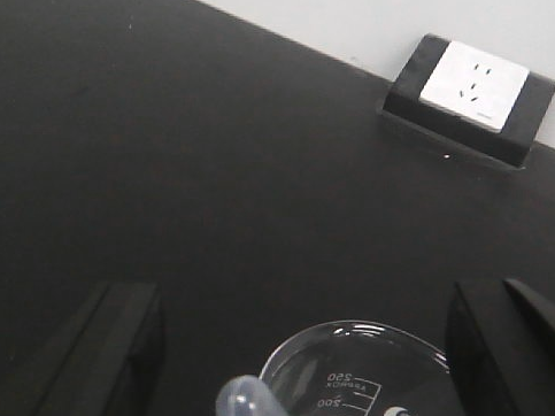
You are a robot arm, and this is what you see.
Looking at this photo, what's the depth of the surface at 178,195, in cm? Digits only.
38.3
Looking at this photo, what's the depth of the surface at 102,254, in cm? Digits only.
32.3
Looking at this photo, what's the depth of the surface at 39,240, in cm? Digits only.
32.1
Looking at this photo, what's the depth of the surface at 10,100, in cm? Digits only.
43.2
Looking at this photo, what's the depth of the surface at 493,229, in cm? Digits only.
44.0
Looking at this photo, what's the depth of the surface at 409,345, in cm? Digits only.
18.2
